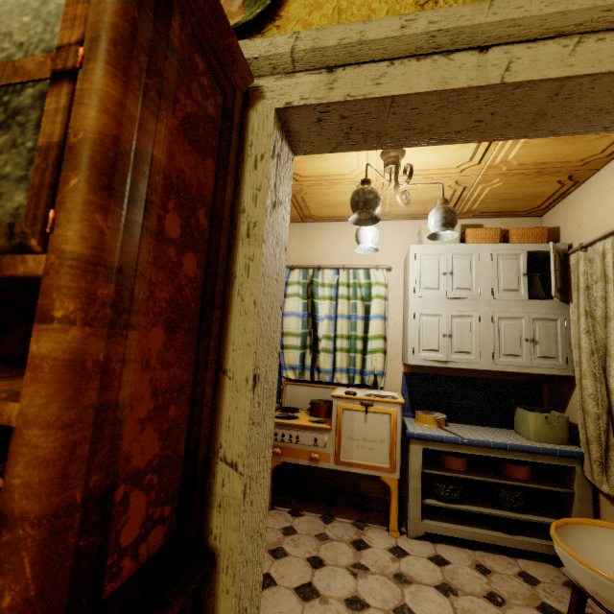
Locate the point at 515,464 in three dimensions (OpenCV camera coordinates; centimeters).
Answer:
(167, 126, 245)

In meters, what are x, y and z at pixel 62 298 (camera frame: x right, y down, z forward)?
(-0.33, -0.01, 0.41)

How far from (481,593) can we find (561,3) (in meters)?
2.81

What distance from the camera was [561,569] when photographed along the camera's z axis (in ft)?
7.17

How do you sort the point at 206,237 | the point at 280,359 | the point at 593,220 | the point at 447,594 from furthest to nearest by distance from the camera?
the point at 280,359 → the point at 593,220 → the point at 447,594 → the point at 206,237

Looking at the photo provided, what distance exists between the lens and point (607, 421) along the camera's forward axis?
6.75 ft

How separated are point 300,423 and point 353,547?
0.96 m

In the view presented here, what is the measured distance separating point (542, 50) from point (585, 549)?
2373 millimetres

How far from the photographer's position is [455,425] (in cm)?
287

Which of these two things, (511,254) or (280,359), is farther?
(280,359)

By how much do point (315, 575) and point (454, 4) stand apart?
2823 mm

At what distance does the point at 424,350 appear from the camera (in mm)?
2742

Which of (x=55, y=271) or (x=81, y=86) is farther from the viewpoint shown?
(x=81, y=86)

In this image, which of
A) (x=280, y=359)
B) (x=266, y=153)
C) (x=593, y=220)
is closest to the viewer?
(x=266, y=153)

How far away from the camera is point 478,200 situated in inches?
115

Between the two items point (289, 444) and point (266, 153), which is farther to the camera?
point (289, 444)

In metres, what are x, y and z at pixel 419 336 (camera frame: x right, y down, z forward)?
(1.02, 0.26, 2.77)

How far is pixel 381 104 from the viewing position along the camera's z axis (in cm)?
84

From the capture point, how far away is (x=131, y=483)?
0.52 m

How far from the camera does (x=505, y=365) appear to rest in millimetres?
2598

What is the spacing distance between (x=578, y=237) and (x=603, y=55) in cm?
243

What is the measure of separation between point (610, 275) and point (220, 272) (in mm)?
2594

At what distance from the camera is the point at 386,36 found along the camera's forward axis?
0.79 metres
